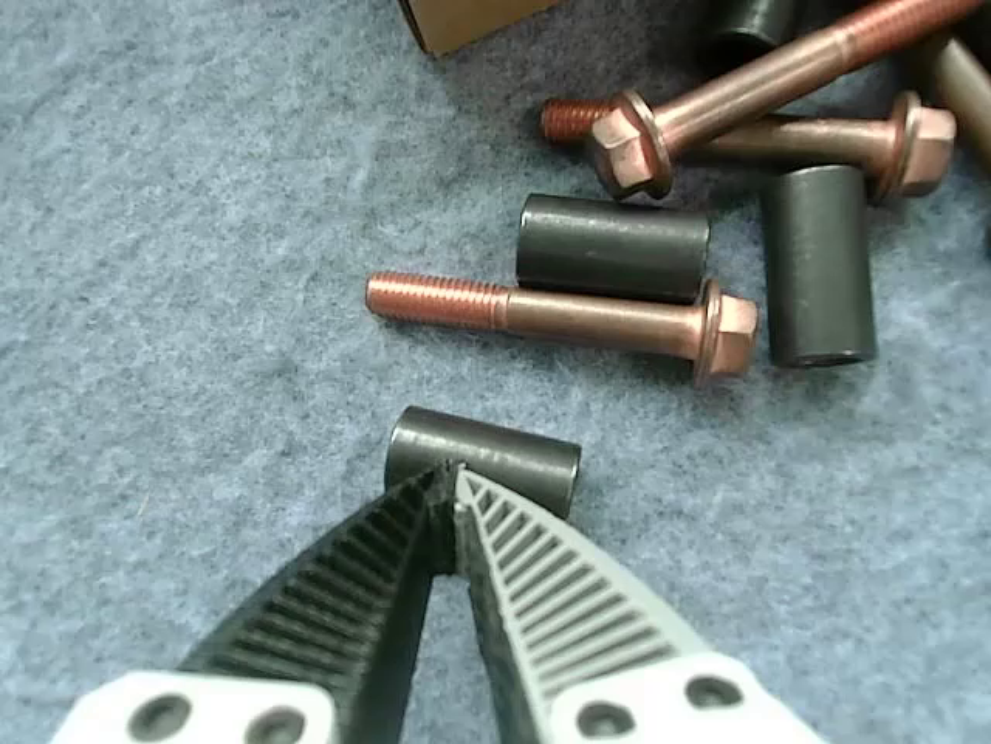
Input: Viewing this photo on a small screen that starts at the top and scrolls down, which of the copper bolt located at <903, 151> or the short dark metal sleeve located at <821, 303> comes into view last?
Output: the short dark metal sleeve
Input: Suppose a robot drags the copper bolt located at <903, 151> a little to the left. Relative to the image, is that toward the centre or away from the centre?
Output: toward the centre
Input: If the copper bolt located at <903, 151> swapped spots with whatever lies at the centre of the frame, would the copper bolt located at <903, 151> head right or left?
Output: left
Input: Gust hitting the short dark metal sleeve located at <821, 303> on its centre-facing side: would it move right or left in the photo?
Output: right
